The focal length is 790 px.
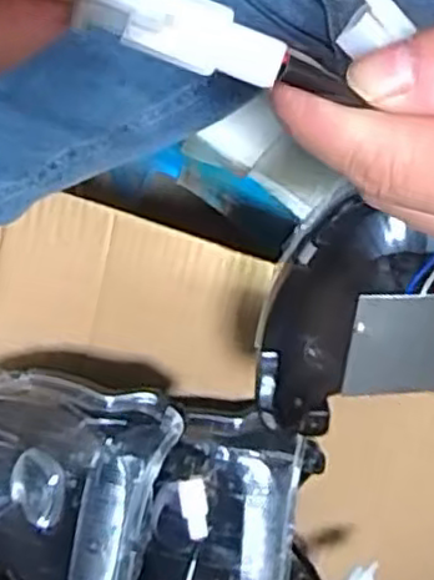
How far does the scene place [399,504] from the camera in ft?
1.568

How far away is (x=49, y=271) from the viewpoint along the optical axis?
0.468m

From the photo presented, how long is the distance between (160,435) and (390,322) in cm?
15.3

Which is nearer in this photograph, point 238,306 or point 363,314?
point 363,314

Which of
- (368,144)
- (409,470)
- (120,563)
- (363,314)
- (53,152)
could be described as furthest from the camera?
(409,470)

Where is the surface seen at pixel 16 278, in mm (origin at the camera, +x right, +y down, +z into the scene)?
(-118, -7, 470)

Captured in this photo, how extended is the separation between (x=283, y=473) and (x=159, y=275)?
0.428 feet

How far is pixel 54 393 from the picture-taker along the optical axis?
0.428 metres

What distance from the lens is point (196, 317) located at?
0.460 metres

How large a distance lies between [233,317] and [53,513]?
0.469 ft

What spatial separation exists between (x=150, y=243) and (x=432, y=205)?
0.308 meters

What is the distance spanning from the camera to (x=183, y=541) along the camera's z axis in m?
0.463

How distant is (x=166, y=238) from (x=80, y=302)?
0.071 meters

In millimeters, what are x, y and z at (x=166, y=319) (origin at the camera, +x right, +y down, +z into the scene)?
(-29, 17, 466)

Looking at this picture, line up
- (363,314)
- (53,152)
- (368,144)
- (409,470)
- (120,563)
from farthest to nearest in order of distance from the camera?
1. (409,470)
2. (120,563)
3. (53,152)
4. (363,314)
5. (368,144)

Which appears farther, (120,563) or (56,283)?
(56,283)

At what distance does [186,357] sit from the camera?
0.473 meters

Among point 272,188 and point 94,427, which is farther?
point 272,188

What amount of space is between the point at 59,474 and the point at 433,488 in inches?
8.37

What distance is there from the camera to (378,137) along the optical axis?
149mm

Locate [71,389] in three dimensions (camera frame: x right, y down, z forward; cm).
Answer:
(-7.6, 5.1, 42.7)

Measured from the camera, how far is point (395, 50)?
0.489ft

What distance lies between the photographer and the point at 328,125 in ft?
0.506
